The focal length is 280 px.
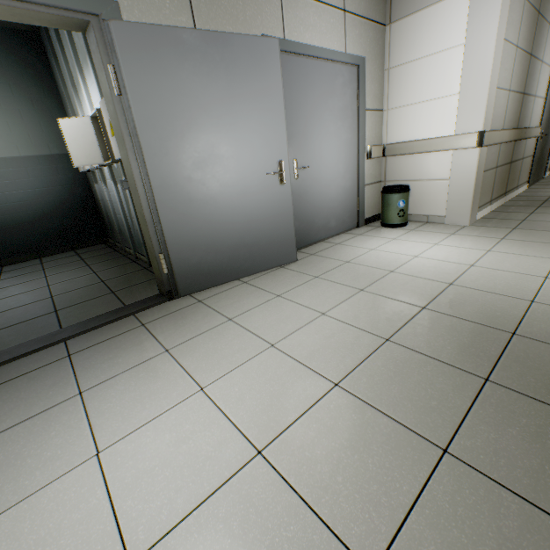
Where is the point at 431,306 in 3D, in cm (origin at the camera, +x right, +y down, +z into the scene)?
(112, 22, 202)

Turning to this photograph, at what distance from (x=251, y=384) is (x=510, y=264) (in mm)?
2532

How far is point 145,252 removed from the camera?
11.7 feet

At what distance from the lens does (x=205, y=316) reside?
2236 mm

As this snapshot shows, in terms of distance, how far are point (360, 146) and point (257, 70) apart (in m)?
2.06

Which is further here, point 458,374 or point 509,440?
point 458,374

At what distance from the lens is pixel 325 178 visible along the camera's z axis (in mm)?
3618

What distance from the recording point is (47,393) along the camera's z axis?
1.60 metres

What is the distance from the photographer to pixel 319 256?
10.8 ft

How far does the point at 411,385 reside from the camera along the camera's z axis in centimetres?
138

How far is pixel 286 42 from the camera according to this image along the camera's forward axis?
2.81 meters

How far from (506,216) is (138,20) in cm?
483

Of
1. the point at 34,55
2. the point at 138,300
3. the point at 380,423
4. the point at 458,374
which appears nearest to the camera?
the point at 380,423

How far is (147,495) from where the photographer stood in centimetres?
103

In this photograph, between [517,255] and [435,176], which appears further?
[435,176]

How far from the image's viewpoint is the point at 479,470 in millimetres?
993

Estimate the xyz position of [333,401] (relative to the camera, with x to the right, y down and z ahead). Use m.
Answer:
(0.28, 0.60, 1.34)

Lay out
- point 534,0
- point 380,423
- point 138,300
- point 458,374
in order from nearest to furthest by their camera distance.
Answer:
point 380,423
point 458,374
point 138,300
point 534,0

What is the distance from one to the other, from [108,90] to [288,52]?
6.06 feet

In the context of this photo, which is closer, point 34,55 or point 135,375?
point 135,375

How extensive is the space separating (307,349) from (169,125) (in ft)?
6.36

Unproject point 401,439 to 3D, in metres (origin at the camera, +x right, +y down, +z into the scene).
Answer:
(0.50, 0.65, 1.12)

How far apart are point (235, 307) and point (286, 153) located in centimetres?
156
